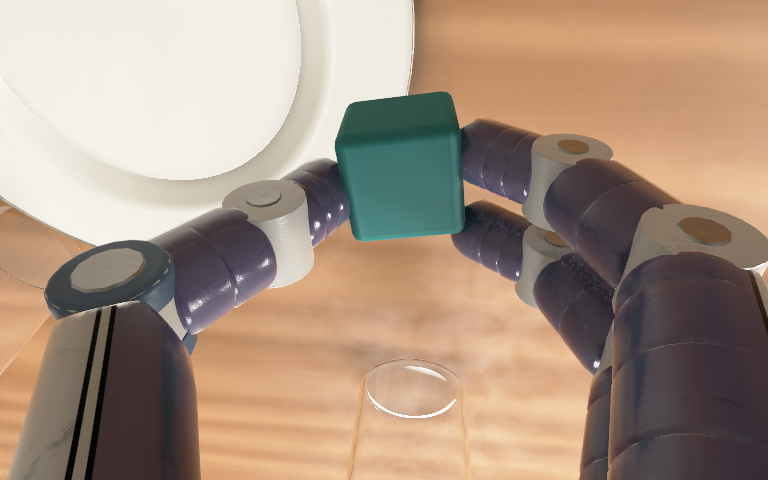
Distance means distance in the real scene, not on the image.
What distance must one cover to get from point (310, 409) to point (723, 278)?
0.369 m

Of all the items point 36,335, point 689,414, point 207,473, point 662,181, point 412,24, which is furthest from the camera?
point 207,473

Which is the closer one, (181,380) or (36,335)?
(181,380)

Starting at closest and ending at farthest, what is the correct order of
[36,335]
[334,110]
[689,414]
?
1. [689,414]
2. [334,110]
3. [36,335]

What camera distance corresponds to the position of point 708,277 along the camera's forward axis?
6.3 centimetres

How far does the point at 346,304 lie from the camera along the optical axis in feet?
1.039

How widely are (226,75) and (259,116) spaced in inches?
0.94

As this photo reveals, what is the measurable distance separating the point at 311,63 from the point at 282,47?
0.016 m

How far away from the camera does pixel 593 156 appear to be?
96 millimetres

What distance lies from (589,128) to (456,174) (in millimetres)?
152

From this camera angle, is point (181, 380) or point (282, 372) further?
point (282, 372)

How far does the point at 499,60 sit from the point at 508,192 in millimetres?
135

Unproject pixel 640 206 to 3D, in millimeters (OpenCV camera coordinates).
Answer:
(43, -6, 79)

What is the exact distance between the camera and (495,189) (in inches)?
4.33

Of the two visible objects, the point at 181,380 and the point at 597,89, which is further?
the point at 597,89

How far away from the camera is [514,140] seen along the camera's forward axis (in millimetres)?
105

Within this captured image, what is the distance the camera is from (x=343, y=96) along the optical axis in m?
0.218

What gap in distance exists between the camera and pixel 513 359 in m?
0.335

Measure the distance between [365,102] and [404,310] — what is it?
0.205 m

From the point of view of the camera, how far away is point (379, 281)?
0.303 m

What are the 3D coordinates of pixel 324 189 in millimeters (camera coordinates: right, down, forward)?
(-14, -12, 113)

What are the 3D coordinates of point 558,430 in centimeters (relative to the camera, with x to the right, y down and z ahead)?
(13.9, 15.2, 38.0)

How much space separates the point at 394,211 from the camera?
11.9 cm
